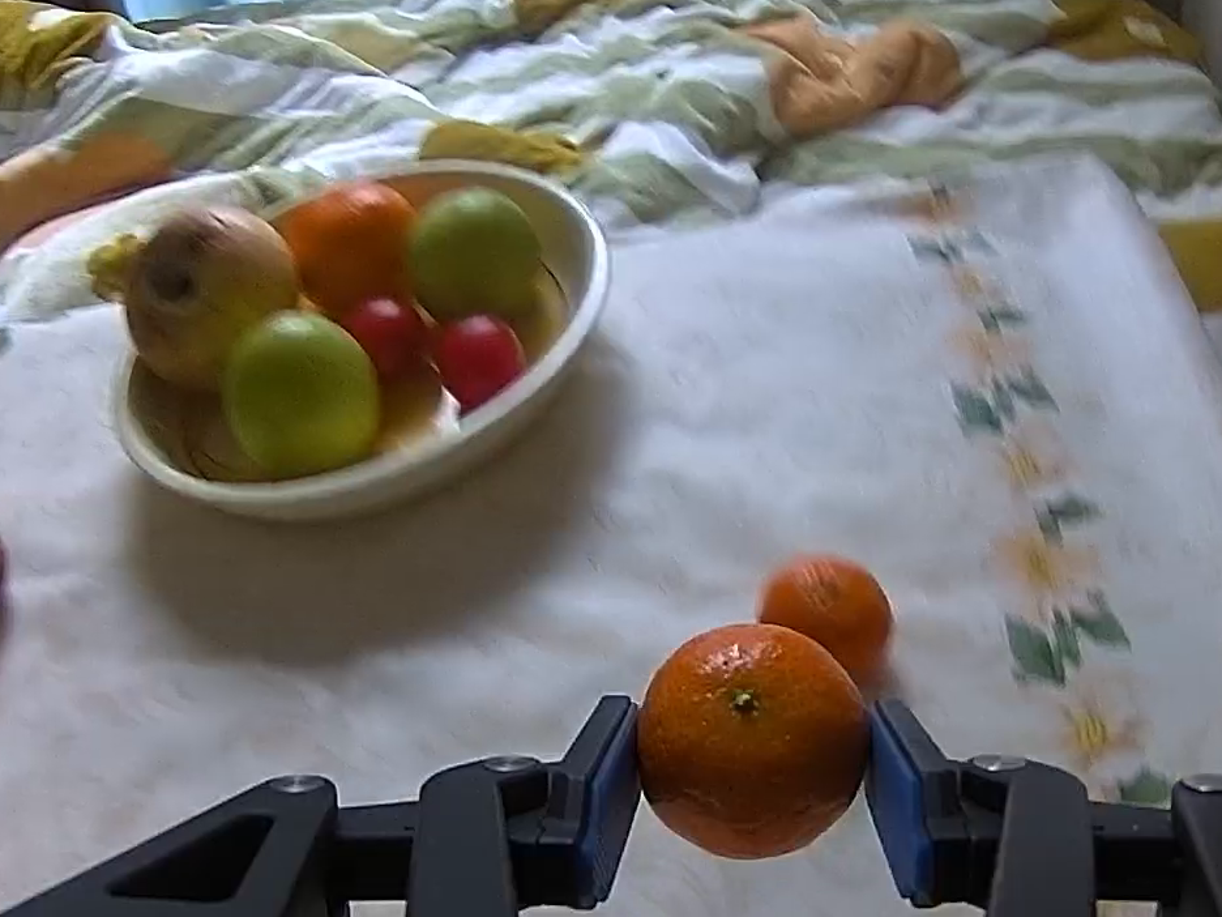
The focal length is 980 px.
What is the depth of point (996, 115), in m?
0.832
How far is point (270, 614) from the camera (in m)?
0.281
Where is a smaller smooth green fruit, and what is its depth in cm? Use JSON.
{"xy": [300, 384], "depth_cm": 28.6}
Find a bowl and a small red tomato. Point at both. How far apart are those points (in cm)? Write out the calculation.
Bowl: pixel (445, 438), depth ≈ 27.9 cm
Small red tomato: pixel (474, 355), depth ≈ 31.6 cm
Offset in the image plane ≈ 3.0 cm
Depth offset = 31.6 - 27.9 = 3.7 cm
Total distance = √(offset in the image plane² + depth offset²) = √(3.0² + 3.7²) = 4.8 cm
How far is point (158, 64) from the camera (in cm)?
81.1
